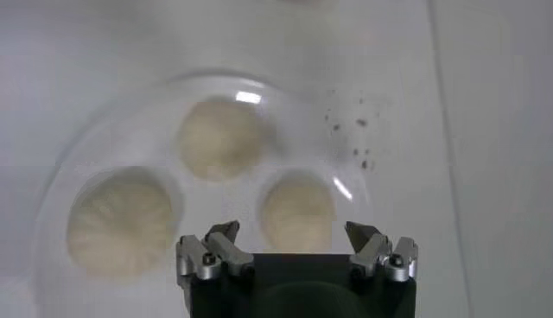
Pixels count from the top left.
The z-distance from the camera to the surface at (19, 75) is 24.9 cm.
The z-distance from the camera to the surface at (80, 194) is 24.2 cm.
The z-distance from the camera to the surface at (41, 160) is 24.6 cm.
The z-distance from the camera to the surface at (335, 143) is 32.9 cm.
